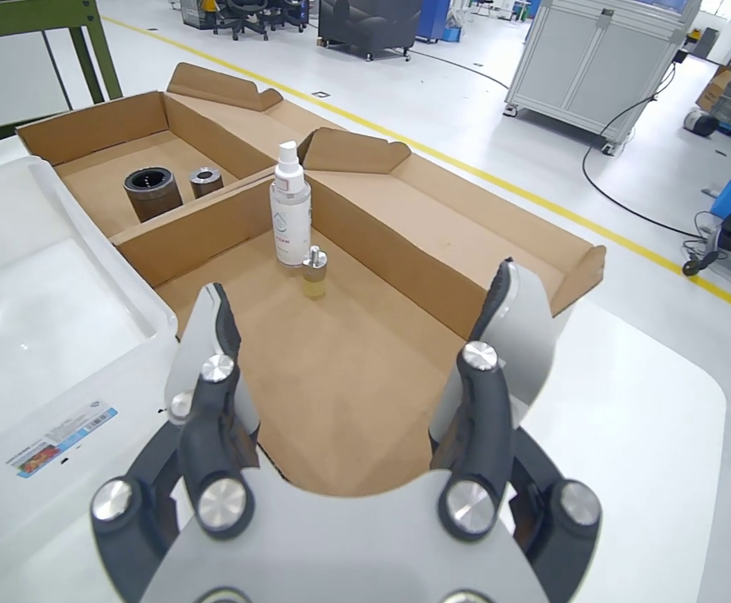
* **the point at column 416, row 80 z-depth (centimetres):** 304.9
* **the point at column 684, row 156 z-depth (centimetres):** 262.2
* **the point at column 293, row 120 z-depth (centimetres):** 64.8
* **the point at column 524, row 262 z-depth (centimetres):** 42.4
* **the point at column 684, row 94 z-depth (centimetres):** 389.5
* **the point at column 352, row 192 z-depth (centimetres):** 39.2
